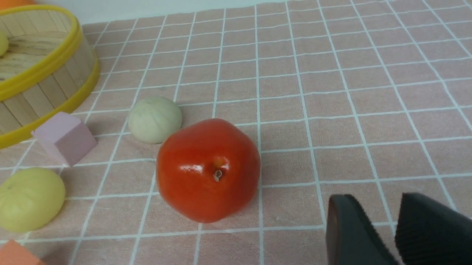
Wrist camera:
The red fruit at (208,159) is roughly 8 centimeters across.
